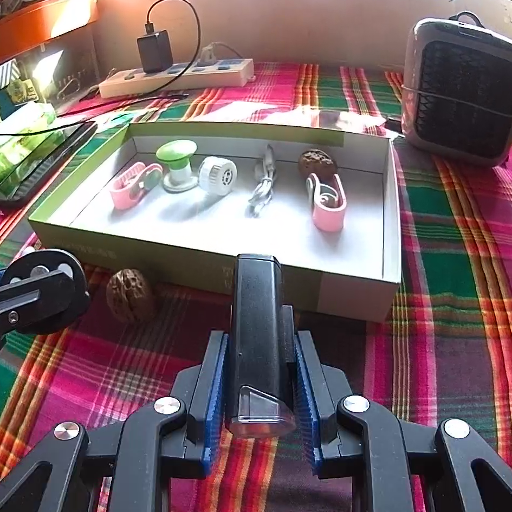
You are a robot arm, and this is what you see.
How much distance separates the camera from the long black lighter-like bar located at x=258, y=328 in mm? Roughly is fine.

108 millimetres

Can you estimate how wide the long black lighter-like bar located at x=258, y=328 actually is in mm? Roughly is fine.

20 millimetres

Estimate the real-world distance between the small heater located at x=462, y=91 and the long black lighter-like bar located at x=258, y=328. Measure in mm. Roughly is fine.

267 millimetres

